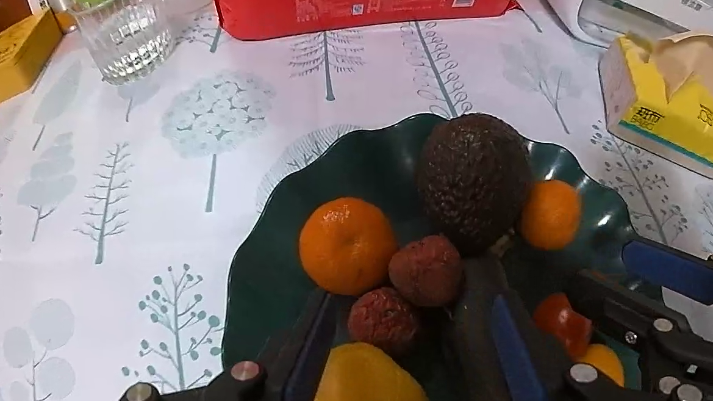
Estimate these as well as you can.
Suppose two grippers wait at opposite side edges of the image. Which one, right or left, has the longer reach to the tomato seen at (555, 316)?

Left

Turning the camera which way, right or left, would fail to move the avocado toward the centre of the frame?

Left

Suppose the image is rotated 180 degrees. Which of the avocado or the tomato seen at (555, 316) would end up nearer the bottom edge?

The avocado

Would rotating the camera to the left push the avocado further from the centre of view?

Yes

